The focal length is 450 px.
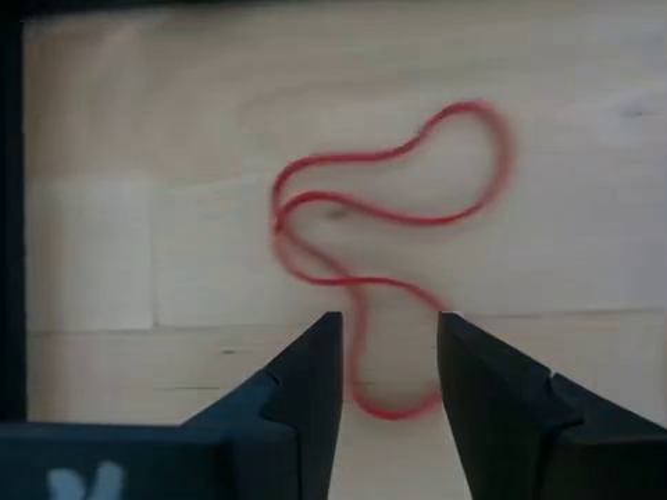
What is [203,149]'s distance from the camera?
13.2cm

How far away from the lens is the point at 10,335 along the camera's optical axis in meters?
0.13

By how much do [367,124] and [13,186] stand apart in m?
0.10

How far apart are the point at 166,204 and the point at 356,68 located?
68mm

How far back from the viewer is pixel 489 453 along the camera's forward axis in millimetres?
74

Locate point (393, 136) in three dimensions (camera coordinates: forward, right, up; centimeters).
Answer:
(13.0, 1.7, 3.3)

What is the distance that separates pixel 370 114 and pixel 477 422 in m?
0.09

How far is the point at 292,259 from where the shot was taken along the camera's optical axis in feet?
0.42

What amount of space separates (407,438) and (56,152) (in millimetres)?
133

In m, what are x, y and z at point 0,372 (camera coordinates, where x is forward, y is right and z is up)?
(0.126, -0.094, -0.035)

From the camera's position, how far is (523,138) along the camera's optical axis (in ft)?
0.42

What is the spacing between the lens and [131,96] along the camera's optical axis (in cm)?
13.4

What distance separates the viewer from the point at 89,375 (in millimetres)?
130

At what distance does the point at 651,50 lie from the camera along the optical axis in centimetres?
12.8

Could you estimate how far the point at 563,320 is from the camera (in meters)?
0.13

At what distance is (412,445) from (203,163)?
100mm

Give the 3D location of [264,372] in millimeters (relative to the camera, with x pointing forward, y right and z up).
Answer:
(74, -11, -20)
